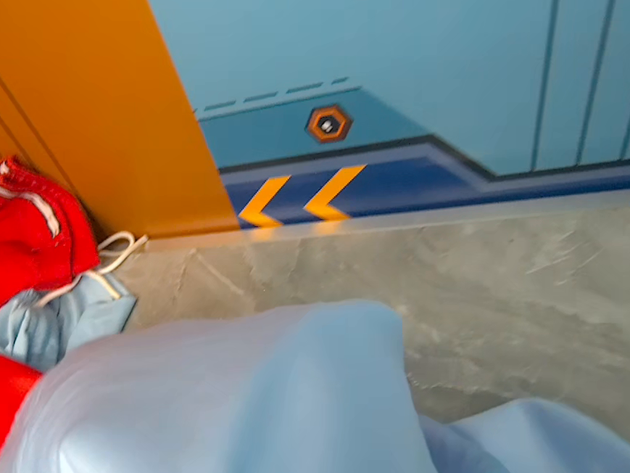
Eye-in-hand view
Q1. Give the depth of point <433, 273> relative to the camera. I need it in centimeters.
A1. 51 cm

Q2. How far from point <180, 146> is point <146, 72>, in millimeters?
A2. 92 mm

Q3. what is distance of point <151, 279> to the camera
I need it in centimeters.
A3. 58 cm

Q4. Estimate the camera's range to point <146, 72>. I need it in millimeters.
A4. 475 mm

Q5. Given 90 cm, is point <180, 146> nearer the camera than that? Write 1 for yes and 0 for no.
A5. 1

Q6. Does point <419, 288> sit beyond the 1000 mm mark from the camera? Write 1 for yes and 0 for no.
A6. 0

